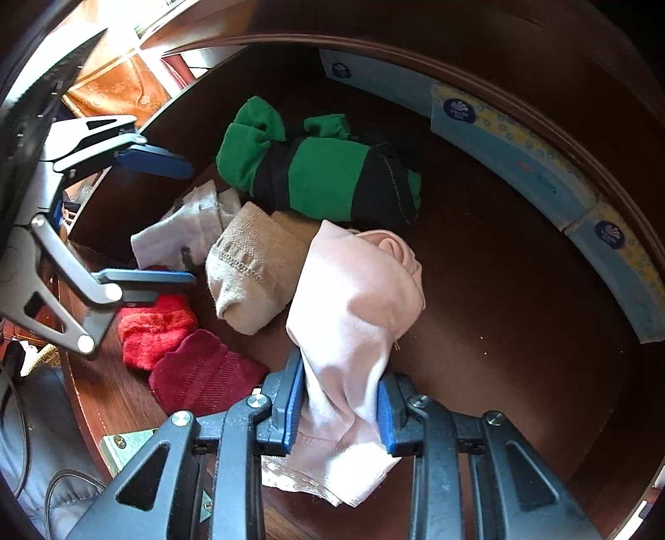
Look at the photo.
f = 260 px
How much farther the open wooden drawer near column 499, row 291 is than pixel column 375, row 350 from the camera: 44 millimeters.
The difference in camera distance, pixel column 427, row 183 minus pixel column 327, row 295, is 68 millimeters.
Judging by eye, pixel column 548, row 259 is 133 millimeters from the camera.
Of the pair pixel column 444, row 287 and pixel column 321, row 287, the one farther out is pixel column 444, row 287.
Along the camera's viewing axis, pixel column 440, row 180 is 162 millimeters out.
Measured point to point, the open wooden drawer near column 499, row 291 and pixel column 440, row 180 are 87 millimeters apart.
Pixel column 327, row 295 lies at a distance from pixel column 444, row 287 of about 83 millimeters.
